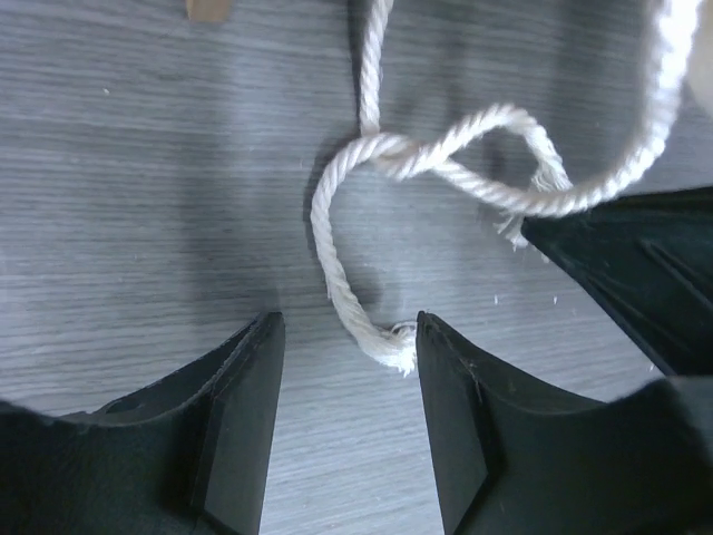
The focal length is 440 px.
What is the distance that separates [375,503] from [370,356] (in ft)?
0.242

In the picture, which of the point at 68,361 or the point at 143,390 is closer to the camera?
the point at 143,390

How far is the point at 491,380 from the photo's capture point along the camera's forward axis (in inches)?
3.38

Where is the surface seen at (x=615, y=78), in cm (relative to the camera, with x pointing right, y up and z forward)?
(10.9, 8.1, 18.3)

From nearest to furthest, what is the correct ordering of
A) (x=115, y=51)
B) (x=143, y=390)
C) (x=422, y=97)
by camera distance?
1. (x=143, y=390)
2. (x=115, y=51)
3. (x=422, y=97)

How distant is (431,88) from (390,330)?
0.090m

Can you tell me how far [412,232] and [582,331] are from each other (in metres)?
0.112

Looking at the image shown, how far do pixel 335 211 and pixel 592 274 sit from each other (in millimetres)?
88

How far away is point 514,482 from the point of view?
0.206 ft

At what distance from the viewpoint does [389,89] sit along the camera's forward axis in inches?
5.77

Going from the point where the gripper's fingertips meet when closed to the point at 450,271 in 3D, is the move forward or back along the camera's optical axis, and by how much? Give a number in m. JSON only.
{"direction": "forward", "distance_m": 0.026}

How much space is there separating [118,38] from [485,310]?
0.522 feet

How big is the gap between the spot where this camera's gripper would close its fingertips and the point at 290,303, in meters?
0.022

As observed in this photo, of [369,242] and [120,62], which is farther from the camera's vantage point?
[369,242]

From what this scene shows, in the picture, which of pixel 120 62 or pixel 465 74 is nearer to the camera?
pixel 120 62

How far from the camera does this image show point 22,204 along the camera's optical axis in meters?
0.117

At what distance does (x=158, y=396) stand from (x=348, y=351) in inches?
3.75

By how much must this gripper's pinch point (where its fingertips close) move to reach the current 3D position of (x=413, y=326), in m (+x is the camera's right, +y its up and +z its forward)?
(0.026, -0.004, 0.025)

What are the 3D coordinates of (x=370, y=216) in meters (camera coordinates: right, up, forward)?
(0.005, 0.019, 0.156)

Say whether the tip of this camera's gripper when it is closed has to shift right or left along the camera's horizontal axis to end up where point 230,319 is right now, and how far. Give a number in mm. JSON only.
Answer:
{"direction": "left", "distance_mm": 39}

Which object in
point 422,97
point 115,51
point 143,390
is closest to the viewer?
point 143,390

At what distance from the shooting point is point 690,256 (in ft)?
0.398

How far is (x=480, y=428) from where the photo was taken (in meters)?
0.075

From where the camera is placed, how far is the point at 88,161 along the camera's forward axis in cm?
12.0

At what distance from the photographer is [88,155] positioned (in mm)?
119

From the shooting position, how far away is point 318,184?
0.146 m

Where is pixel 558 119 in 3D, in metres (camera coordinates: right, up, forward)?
(0.082, 0.061, 0.177)
